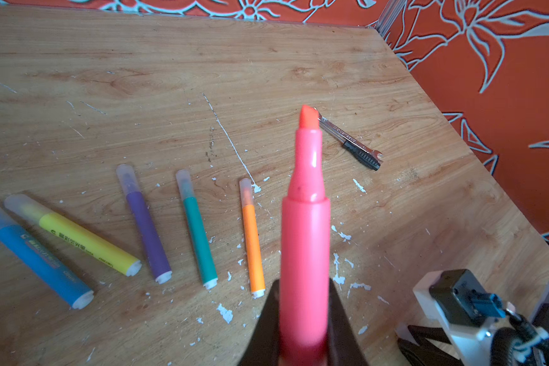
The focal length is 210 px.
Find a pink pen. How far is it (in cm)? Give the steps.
Pixel: (310, 277)
Endpoints: (281, 234), (329, 235)
Size in pixels = sqrt((329 - 281)^2 + (235 - 234)^2) = 48 px
True size: about 1.5 cm
Depth = focal length * true size / size in pixels = 210 * 1.5 / 48 = 6.6 cm
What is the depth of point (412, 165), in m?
0.431
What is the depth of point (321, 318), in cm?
6.5
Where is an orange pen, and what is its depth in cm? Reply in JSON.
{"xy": [252, 236], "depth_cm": 25.9}
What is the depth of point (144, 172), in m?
0.263
